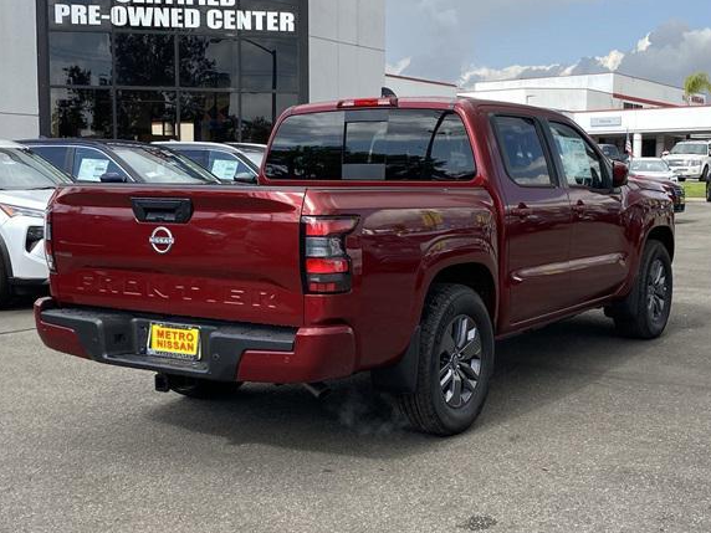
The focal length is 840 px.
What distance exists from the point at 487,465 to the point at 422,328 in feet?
2.45

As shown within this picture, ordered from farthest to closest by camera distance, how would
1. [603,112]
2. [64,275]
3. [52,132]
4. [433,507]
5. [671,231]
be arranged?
[603,112] → [52,132] → [671,231] → [64,275] → [433,507]

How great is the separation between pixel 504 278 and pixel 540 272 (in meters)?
0.46

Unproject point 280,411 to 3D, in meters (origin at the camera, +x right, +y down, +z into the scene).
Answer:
(-0.45, 0.87, 5.06)

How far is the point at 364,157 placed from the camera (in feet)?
17.5

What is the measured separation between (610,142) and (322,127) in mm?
61637

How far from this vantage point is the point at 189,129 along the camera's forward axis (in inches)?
834

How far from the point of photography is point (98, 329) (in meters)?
4.22

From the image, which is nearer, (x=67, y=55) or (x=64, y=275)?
(x=64, y=275)

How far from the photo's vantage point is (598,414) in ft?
16.2

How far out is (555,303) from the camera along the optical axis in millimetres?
5560

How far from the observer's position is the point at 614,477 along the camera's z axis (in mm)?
3939

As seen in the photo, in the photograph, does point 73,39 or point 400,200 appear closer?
point 400,200

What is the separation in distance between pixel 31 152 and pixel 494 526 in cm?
803

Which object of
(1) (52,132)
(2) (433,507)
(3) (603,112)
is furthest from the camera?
(3) (603,112)

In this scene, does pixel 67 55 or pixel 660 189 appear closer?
pixel 660 189

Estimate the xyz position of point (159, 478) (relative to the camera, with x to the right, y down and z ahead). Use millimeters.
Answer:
(-926, 1005, 4022)

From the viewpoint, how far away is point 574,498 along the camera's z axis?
146 inches

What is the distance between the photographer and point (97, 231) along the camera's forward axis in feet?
14.1

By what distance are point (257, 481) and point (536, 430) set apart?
5.27 feet

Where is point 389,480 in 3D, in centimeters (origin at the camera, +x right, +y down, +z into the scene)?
(16, 100, 397)

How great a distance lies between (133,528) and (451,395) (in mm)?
1817

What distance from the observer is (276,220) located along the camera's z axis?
3.74 m
